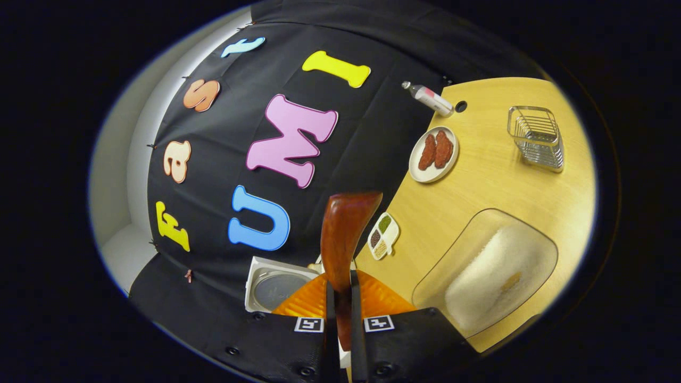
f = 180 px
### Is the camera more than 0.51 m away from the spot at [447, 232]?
No.

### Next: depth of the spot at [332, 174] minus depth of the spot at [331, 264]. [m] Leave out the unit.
0.61

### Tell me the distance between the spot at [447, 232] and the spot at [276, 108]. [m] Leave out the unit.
0.77

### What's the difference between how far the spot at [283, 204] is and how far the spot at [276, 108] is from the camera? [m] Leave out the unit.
0.14

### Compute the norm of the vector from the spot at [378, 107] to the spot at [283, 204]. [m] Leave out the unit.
0.63

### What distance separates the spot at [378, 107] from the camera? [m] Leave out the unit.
0.62

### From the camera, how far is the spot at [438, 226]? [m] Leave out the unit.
0.38

